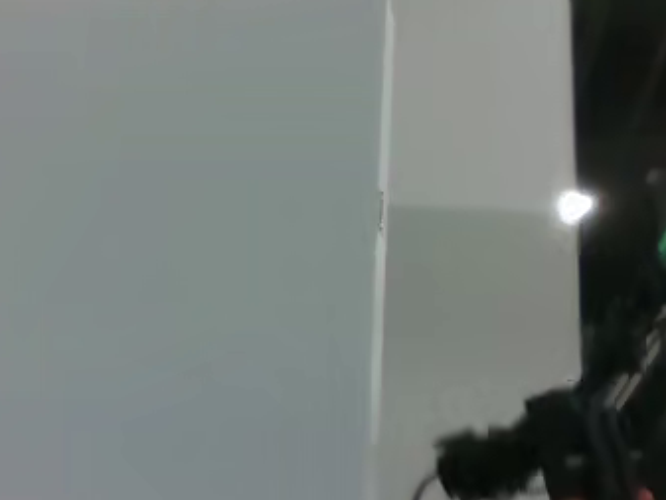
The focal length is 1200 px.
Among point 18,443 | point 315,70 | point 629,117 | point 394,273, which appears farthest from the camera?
point 629,117

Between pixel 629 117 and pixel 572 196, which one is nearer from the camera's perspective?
pixel 572 196

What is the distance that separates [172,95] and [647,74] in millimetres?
4771

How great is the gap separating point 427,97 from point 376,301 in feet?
5.031

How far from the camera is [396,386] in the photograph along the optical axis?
214.8cm

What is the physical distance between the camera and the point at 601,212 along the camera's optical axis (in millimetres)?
6431

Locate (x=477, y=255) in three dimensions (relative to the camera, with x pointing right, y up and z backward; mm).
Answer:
(266, -12, -2274)

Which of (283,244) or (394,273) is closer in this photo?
(283,244)

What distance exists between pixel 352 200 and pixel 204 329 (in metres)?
0.167

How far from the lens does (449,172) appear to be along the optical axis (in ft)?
7.753

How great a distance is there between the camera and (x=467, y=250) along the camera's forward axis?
2.281 metres

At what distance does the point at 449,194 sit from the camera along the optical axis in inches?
92.07

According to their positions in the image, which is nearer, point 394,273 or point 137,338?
point 137,338

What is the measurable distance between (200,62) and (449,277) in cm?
125.1

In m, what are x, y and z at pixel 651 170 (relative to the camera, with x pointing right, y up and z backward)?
(1.552, 0.385, -6.141)

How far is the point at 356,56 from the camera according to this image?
1.073m

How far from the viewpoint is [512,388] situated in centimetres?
214.5

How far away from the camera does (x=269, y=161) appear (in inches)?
40.05

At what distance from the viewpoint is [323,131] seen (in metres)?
1.033

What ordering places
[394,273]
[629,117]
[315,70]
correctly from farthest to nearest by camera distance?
[629,117], [394,273], [315,70]

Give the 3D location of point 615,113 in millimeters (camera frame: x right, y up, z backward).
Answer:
(1313, 636, -5844)

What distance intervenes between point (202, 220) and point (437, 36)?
63.84 inches

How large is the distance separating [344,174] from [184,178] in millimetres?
134
